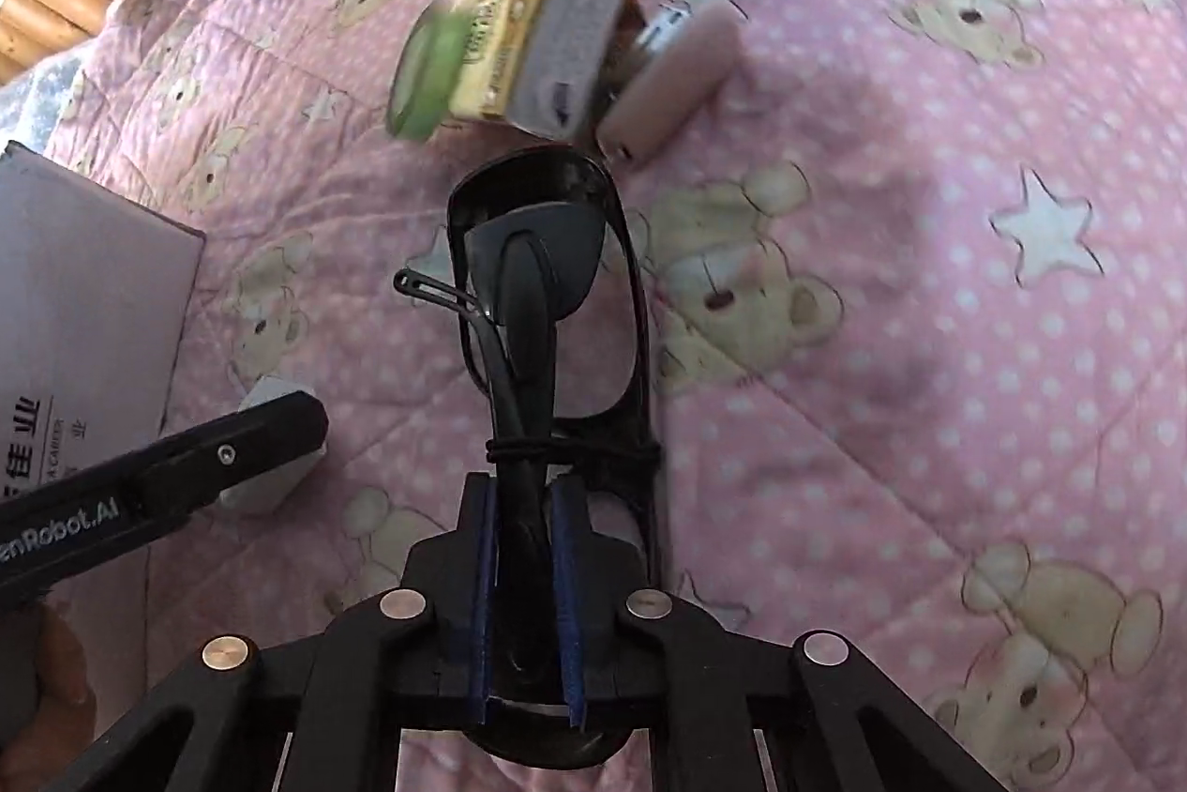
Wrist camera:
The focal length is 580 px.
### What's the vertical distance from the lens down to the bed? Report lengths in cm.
13.5

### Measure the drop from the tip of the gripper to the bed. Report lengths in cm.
1.6

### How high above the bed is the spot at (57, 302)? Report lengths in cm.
7.1

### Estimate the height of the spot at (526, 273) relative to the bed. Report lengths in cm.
2.7

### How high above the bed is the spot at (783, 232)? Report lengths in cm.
0.0

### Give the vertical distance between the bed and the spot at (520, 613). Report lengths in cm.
3.3

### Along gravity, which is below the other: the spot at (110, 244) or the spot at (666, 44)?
spot at (666, 44)

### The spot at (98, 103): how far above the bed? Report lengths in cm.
3.3

